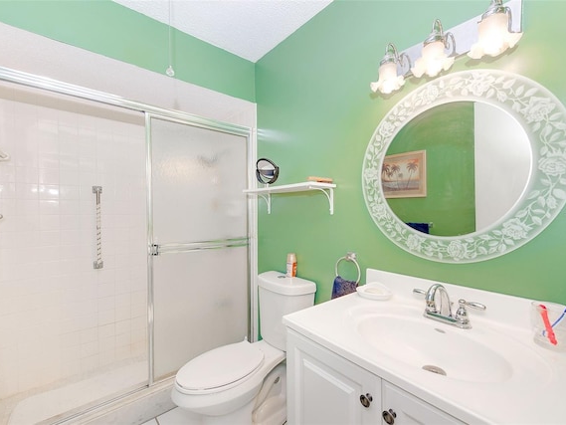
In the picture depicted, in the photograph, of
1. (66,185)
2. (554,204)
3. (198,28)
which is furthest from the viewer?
(66,185)

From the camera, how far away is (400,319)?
3.32 ft

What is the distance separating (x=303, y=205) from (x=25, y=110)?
210cm

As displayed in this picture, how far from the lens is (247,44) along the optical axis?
1.85 meters

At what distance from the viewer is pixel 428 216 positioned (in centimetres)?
110

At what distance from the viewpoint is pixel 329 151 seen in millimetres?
1492

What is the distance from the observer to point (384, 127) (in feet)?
4.01

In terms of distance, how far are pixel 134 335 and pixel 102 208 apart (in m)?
1.15

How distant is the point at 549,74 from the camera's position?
2.70ft

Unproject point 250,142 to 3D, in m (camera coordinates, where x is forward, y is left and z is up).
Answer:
(2.07, 0.27, 0.57)

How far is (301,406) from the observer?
0.94 metres

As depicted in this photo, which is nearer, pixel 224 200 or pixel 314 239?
pixel 314 239

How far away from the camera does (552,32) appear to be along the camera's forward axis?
82 cm

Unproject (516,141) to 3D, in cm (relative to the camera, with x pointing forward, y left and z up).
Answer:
(88, -81, 24)

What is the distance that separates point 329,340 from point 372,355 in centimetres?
14

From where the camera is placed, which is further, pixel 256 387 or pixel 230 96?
pixel 230 96

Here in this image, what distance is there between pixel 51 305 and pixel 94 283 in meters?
0.28

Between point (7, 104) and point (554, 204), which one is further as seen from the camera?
point (7, 104)

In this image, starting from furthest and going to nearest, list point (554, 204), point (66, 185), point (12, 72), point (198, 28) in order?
point (66, 185) → point (198, 28) → point (12, 72) → point (554, 204)

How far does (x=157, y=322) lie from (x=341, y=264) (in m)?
1.22

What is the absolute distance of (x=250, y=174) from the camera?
81.8 inches

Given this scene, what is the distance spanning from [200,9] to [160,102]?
74 cm

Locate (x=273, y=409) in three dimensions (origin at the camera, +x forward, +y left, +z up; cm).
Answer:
(146, 6, -113)
